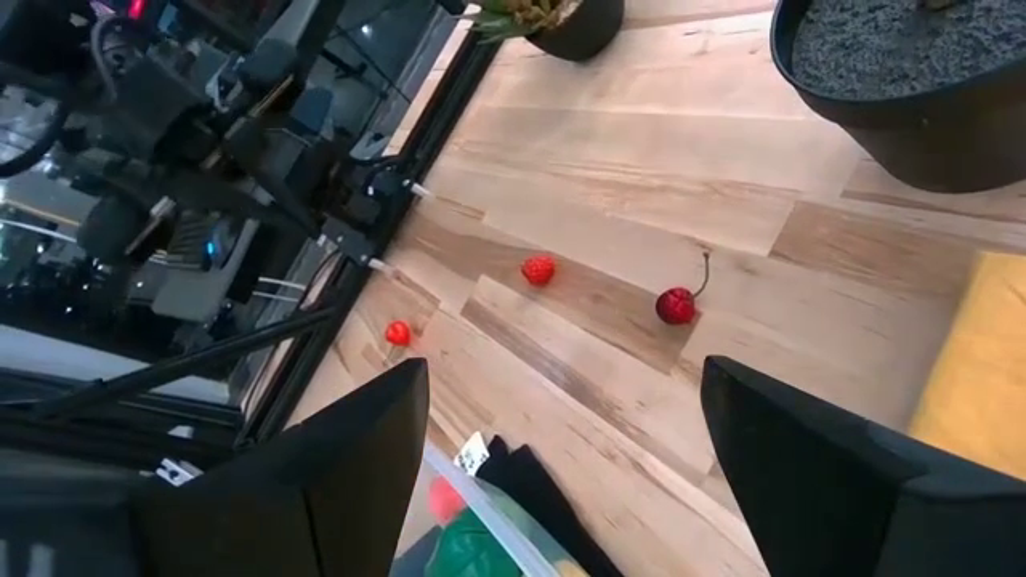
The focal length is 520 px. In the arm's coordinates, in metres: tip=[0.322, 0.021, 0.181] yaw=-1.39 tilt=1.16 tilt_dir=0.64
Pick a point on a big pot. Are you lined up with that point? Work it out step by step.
Big pot: pixel (941, 135)
Going straight down, the gripper lands at: (865, 514)
Gap right in the picture ~ 0.084 m
Gap up in the picture ~ 0.112 m
Picture right, in the arm's axes = (cos(yaw), sin(yaw)) = (cos(-1.39), sin(-1.39)) = (0.180, -0.984)
Picture up, in the arm's axes = (-sin(yaw), cos(yaw)) = (0.984, 0.180)
Move = gap right * picture right + gap up * picture up = 0.084 * (0.180, -0.984) + 0.112 * (0.984, 0.180) = (0.125, -0.062) m
New position = tip + move = (0.322, 0.021) + (0.125, -0.062) = (0.447, -0.041) m
Distance to move = sqrt(0.125**2 + (-0.062)**2) = 0.140 m
Lined up (within 0.02 m)? 0.140 >= 0.02, so no
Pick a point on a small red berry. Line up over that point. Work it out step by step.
Small red berry: pixel (396, 334)
Going straight down, the gripper lands at: (865, 514)
Gap right in the picture ~ -0.348 m
Gap up in the picture ~ 0.211 m
Picture right, in the arm's axes = (cos(yaw), sin(yaw)) = (cos(-1.39), sin(-1.39)) = (0.180, -0.984)
Picture up, in the arm's axes = (-sin(yaw), cos(yaw)) = (0.984, 0.180)
Move = gap right * picture right + gap up * picture up = -0.348 * (0.180, -0.984) + 0.211 * (0.984, 0.180) = (0.145, 0.380) m
New position = tip + move = (0.322, 0.021) + (0.145, 0.380) = (0.467, 0.401) m
Distance to move = sqrt(0.145**2 + 0.380**2) = 0.407 m
Lined up to begin with (within 0.02 m)? 0.407 >= 0.02, so no
